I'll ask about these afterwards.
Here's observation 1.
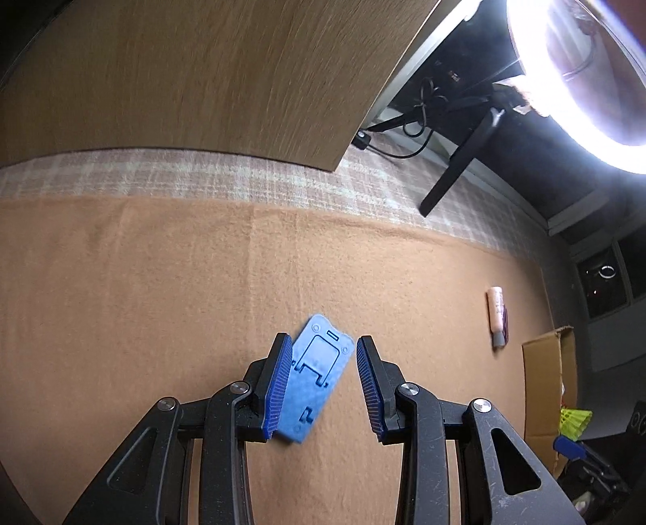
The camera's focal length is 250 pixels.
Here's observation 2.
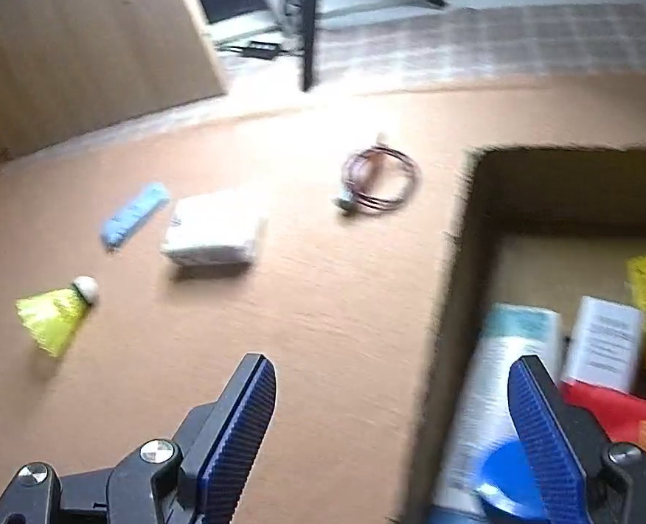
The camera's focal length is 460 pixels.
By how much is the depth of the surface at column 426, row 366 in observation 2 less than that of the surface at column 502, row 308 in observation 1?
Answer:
52 mm
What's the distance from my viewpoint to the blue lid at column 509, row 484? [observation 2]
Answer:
149 mm
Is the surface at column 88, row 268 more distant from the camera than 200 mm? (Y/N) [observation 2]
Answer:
Y
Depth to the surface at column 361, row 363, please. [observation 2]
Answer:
272 mm
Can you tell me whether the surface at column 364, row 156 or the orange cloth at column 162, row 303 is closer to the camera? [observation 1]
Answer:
the orange cloth at column 162, row 303
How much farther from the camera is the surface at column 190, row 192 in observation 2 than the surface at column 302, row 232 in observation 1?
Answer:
245 mm
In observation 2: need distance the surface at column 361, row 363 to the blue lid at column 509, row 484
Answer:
134 mm
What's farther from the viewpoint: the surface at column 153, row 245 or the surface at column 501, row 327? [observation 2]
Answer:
the surface at column 153, row 245
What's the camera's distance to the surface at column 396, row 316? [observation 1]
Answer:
191 mm
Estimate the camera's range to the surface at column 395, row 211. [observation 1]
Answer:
240 mm
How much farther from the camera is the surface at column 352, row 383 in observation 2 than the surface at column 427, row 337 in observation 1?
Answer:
69 mm
